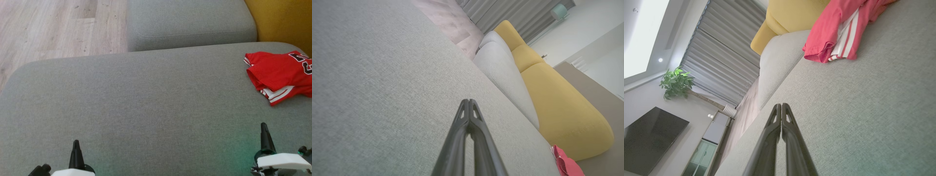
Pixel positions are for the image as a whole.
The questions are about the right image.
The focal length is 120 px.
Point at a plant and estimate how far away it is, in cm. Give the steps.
Position in the image: (676, 82)
Endpoints: (675, 69), (678, 97)
Apparent size = sqrt((678 - 675)^2 + (97 - 69)^2) = 28 px
Physical size: about 70.1 cm
Distance = focal length * physical size / apparent size = 120 * 70.1 / 28 = 300.4 cm
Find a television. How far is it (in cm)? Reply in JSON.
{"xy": [648, 139], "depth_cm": 184.1}
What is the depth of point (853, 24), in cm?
19.6
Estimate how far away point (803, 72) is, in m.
0.33
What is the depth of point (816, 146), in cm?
17.7
